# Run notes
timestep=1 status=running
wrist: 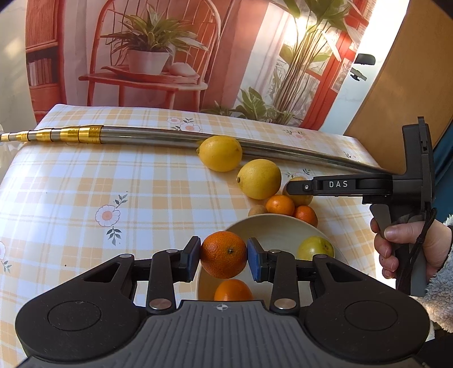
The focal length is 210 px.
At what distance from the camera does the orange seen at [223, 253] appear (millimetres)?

133 mm

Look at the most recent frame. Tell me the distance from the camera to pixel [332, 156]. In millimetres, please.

408 mm

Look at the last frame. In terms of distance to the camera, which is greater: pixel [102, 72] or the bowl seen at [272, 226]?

pixel [102, 72]

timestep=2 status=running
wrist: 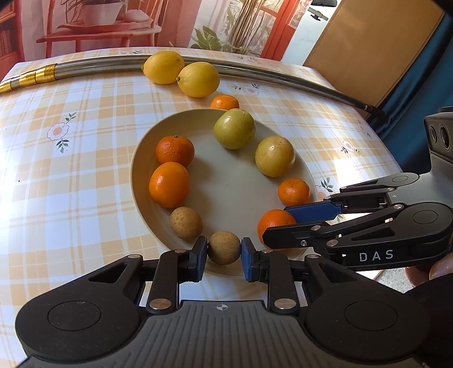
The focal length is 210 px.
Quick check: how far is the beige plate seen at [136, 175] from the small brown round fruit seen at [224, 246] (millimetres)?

96 mm

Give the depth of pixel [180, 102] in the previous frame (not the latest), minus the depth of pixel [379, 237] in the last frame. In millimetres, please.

604 mm

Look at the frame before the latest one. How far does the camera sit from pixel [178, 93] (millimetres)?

672 mm

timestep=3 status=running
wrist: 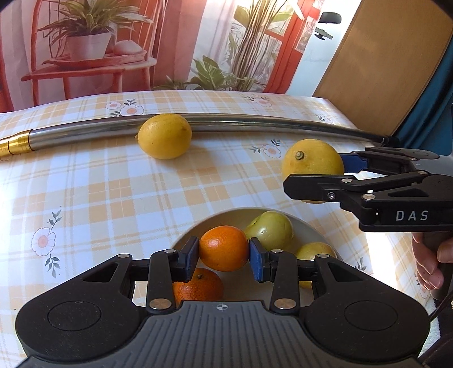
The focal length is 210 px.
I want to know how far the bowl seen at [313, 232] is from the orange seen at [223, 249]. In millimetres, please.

122 mm

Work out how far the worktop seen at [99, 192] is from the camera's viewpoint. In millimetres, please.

200 mm

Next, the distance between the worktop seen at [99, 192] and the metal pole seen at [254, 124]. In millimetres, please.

239 mm

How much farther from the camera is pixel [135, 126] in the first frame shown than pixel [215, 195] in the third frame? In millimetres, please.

115 mm

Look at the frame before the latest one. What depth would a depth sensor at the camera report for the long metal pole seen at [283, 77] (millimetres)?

393 mm

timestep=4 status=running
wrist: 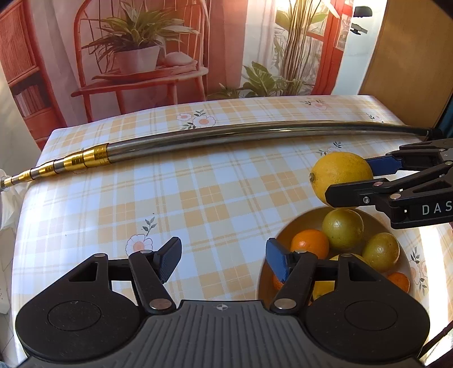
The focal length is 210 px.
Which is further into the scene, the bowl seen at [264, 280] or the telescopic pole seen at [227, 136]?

the telescopic pole

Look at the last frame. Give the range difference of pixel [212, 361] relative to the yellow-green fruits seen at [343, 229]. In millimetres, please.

-145 mm

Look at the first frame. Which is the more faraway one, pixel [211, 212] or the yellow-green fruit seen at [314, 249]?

pixel [211, 212]

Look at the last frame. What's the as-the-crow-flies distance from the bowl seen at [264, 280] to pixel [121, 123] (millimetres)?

354 mm

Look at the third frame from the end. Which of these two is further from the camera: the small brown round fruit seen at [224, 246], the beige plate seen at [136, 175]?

the beige plate

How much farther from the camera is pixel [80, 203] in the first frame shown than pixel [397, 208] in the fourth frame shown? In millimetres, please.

128 mm

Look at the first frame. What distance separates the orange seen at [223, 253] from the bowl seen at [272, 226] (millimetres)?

135 mm

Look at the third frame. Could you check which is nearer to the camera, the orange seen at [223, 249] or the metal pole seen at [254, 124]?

the orange

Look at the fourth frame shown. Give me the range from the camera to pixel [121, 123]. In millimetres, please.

348 mm

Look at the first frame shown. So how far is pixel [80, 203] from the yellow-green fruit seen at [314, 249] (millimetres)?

288 mm

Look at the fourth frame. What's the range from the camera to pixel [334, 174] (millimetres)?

163 mm

